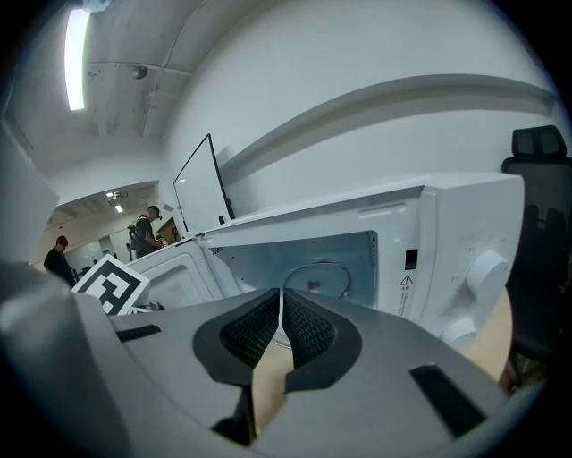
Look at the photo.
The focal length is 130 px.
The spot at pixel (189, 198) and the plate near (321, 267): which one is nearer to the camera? The plate near (321, 267)
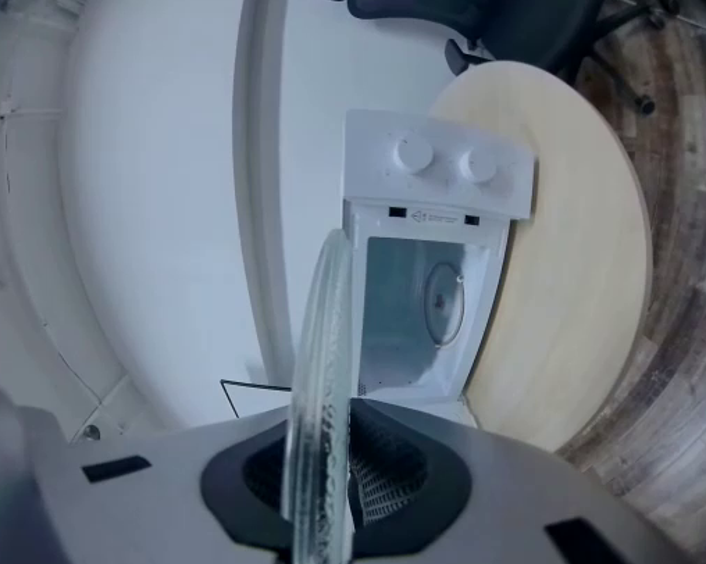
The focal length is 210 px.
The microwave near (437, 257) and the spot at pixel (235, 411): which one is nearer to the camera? The microwave near (437, 257)
